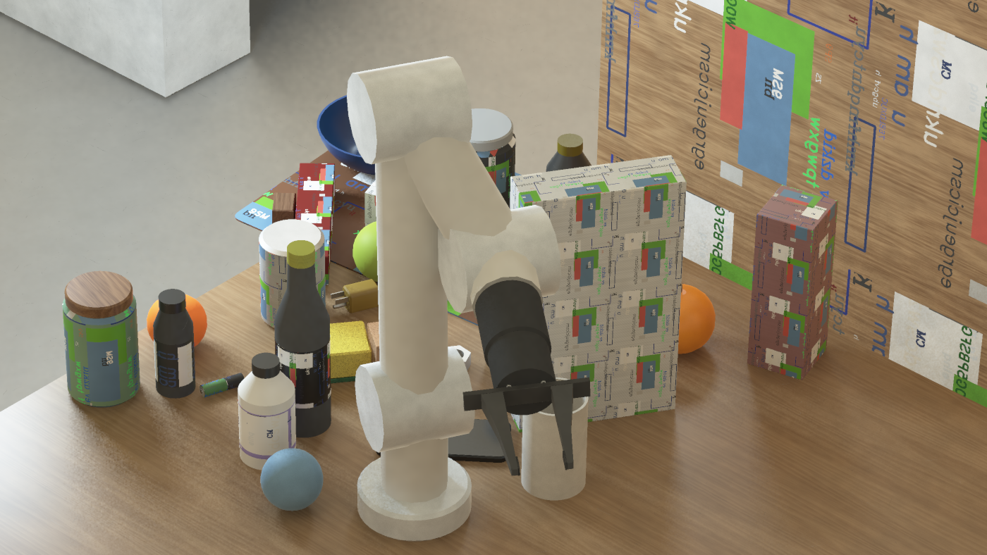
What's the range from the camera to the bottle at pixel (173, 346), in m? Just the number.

4.18

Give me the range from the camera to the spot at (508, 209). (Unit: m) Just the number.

3.82

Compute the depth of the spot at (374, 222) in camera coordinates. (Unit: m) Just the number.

4.39

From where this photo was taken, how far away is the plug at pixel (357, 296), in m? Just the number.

4.34

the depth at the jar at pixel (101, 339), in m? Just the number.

4.14

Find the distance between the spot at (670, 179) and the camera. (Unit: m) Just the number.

4.05

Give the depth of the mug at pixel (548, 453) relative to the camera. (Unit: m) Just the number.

4.04

